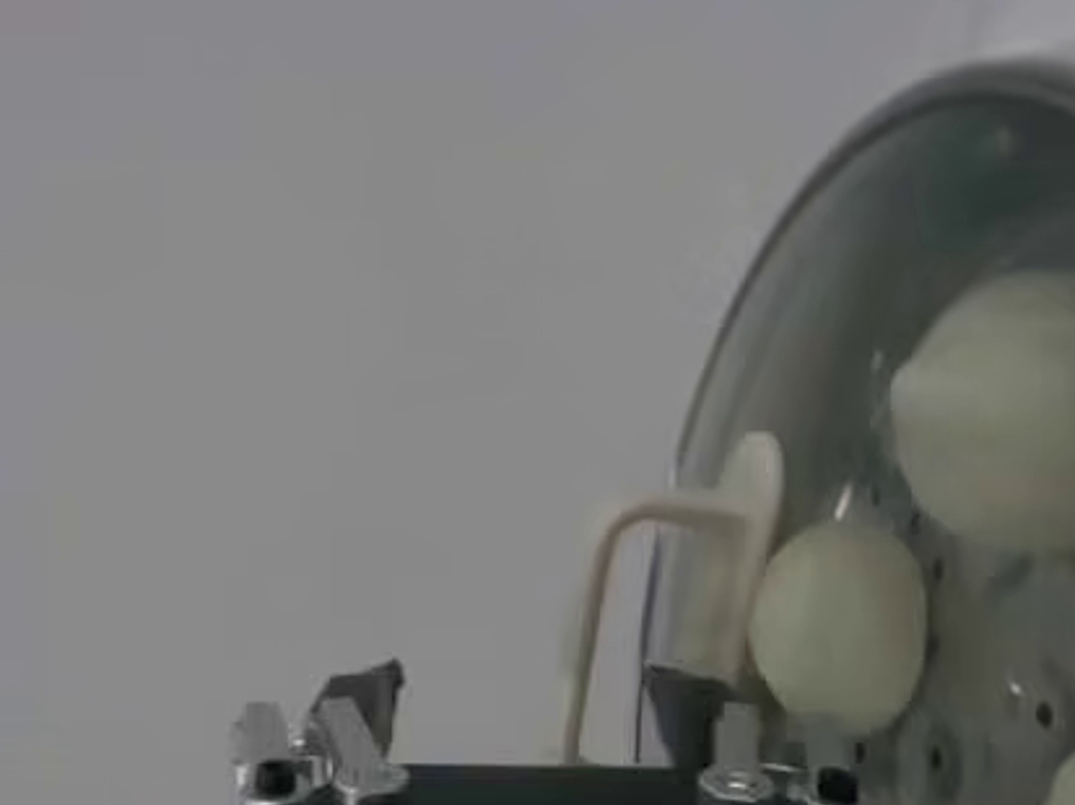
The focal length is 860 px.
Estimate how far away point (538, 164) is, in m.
0.472
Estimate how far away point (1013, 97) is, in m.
0.189
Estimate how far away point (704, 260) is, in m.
0.489
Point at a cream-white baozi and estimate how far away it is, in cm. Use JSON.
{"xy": [1058, 473], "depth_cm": 22.7}
